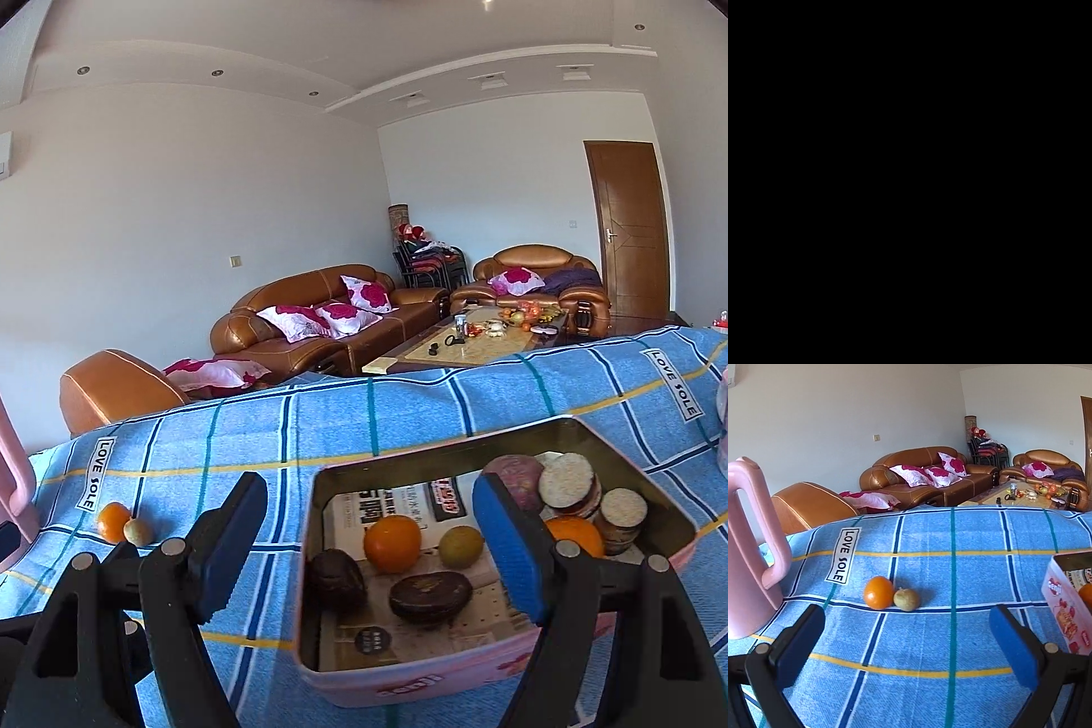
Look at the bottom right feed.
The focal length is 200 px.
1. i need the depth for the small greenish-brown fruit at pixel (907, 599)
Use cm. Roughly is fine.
21 centimetres
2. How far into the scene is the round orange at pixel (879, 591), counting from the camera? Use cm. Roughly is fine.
22 centimetres
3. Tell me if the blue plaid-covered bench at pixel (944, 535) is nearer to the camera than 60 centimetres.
yes
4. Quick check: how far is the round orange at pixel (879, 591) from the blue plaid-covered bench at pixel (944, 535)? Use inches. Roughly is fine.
5 inches
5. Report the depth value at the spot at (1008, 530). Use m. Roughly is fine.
0.26 metres
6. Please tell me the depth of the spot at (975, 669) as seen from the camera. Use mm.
143 millimetres
